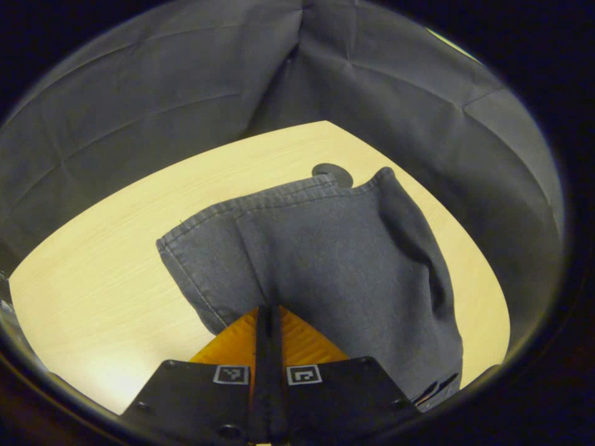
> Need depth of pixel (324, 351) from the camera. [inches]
Approximately 3 in.
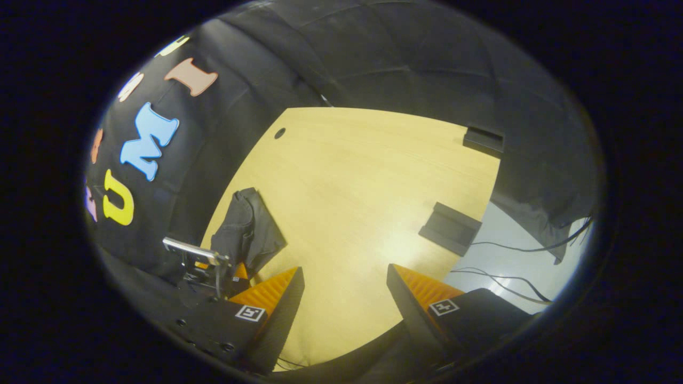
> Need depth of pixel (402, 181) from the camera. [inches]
Approximately 10 in.
